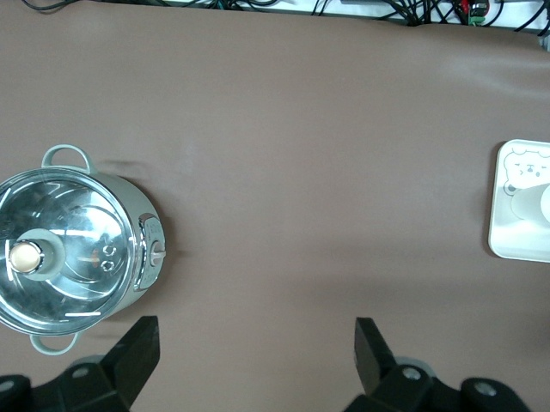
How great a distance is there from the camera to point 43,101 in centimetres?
60.6

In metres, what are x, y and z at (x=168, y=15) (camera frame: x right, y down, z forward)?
(-0.203, -0.360, 0.612)

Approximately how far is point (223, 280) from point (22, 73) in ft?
1.73

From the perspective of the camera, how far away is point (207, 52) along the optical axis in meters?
0.61

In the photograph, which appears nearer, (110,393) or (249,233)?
(110,393)

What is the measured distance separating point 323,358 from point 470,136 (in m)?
0.50

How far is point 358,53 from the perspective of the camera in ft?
2.03

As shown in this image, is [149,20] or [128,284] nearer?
[128,284]

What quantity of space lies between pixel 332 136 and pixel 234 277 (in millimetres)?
316

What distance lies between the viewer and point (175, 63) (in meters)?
0.61

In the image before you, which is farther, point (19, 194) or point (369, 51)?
point (369, 51)

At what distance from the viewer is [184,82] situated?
2.006 feet

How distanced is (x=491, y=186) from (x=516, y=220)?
0.255ft

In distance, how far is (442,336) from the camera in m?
0.62

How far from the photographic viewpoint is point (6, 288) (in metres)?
0.48

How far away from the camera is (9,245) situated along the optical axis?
0.49 m

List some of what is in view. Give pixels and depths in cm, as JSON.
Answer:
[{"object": "grey pot", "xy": [77, 249], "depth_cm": 53.7}]

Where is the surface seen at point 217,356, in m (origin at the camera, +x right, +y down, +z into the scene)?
(-0.110, 0.271, 0.611)
